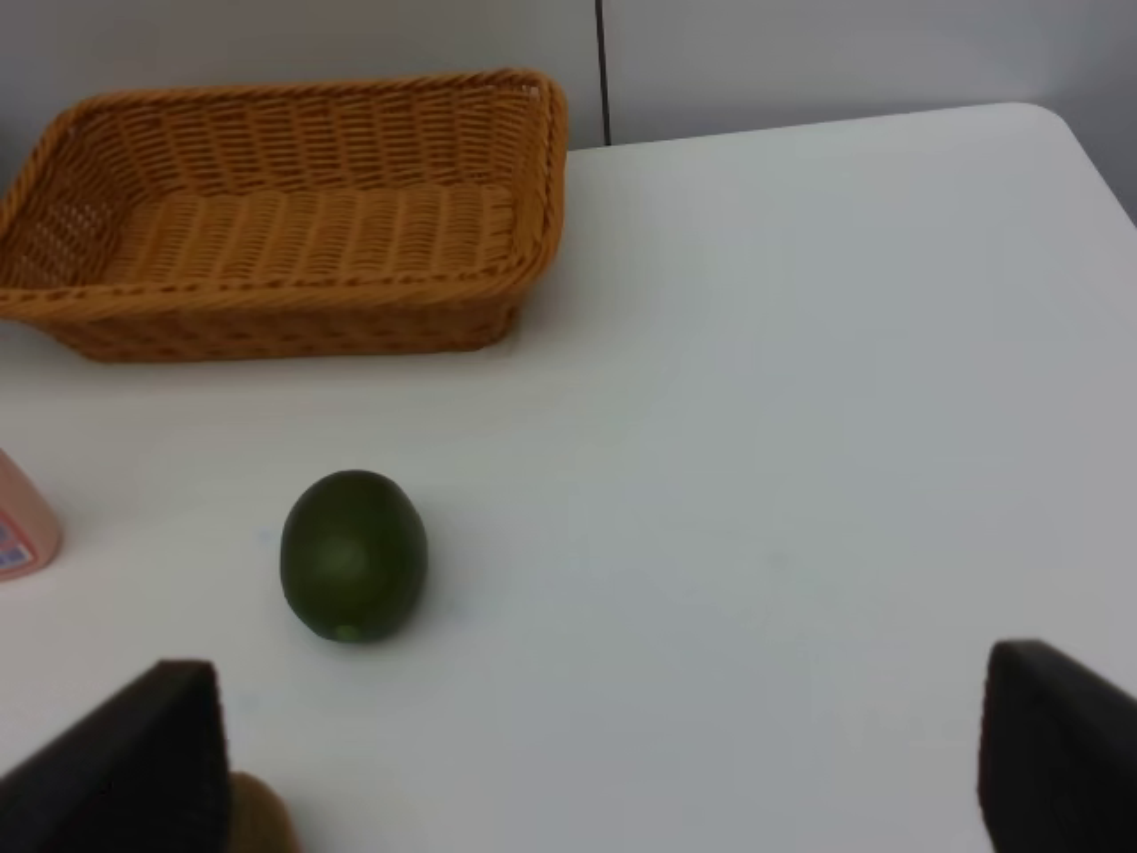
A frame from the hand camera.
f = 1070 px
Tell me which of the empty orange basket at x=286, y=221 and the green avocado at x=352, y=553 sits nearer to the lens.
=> the green avocado
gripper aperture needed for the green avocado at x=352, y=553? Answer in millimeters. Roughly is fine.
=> ~57 millimeters
